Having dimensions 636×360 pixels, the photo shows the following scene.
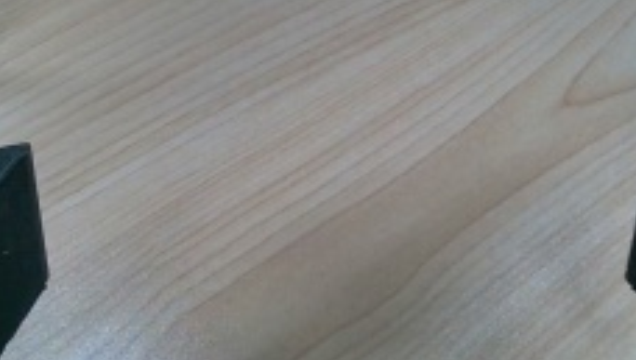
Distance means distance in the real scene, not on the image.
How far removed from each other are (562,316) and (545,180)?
30mm

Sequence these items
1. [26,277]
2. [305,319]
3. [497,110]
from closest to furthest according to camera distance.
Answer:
[26,277] → [305,319] → [497,110]

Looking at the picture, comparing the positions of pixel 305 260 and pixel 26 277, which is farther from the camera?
pixel 305 260

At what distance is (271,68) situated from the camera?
152 millimetres

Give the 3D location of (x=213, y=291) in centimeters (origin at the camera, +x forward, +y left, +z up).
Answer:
(11.5, 2.0, -2.1)

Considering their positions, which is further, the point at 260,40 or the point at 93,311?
the point at 260,40

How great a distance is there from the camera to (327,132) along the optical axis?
5.42 inches

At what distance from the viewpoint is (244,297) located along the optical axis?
0.11m

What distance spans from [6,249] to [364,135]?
8.0 centimetres

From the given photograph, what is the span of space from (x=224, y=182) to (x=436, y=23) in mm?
72

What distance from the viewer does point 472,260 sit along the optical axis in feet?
0.38

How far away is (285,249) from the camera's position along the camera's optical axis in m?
0.12

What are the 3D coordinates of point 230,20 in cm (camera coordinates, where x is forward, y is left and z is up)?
(16.5, 2.5, 4.4)

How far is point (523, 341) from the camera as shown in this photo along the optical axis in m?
0.11

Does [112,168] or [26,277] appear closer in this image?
[26,277]

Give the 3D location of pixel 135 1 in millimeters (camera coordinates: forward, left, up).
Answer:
(173, 54, 53)

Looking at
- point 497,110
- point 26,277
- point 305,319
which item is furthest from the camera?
point 497,110

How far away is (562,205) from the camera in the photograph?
12.4cm

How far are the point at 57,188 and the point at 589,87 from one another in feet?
0.40

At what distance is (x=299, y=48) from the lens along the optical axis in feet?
0.51

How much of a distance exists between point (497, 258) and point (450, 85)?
0.152 ft

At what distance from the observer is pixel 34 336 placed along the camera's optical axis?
0.11 metres

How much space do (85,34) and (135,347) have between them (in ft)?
0.31
